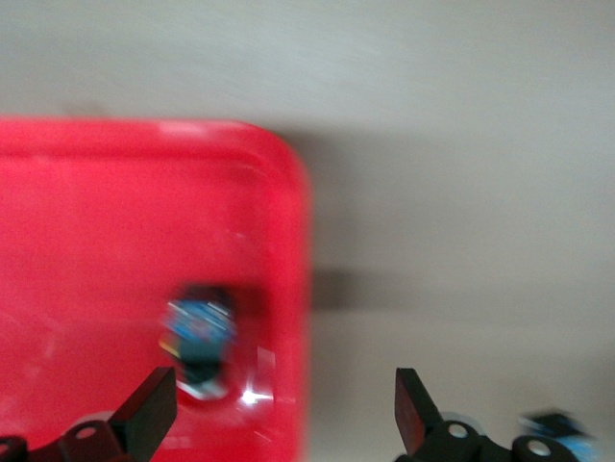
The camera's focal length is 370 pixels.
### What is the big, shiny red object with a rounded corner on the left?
It is a red plastic tray or bin.

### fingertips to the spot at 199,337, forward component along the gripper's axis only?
2.4 inches.

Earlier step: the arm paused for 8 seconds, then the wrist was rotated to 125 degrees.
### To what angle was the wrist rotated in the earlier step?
The wrist was rotated to 125 degrees.

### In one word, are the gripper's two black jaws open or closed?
Open

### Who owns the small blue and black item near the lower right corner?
The photo can't show who owns it, so I can't tell.

